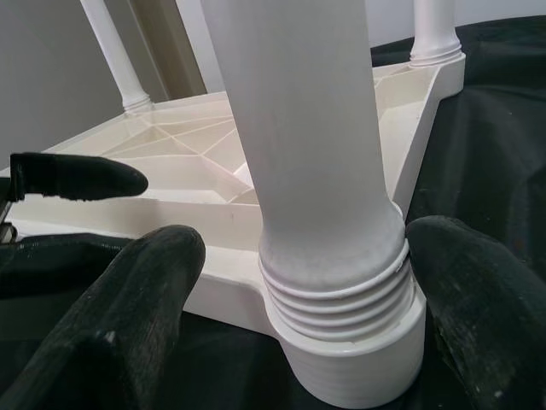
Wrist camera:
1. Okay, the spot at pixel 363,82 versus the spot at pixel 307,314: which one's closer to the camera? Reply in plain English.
The spot at pixel 363,82 is nearer.
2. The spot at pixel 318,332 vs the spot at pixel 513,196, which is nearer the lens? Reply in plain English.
That would be the spot at pixel 318,332.
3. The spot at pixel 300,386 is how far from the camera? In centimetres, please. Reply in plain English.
Its depth is about 12.3 centimeters.
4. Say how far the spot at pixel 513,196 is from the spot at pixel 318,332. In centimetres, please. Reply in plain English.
That's roughly 15.5 centimeters.
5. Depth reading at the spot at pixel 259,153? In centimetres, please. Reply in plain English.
Roughly 8.3 centimeters.
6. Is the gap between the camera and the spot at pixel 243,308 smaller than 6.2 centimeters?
Nope
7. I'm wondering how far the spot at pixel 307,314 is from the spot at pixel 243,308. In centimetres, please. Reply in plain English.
Straight line: 5.5 centimeters.
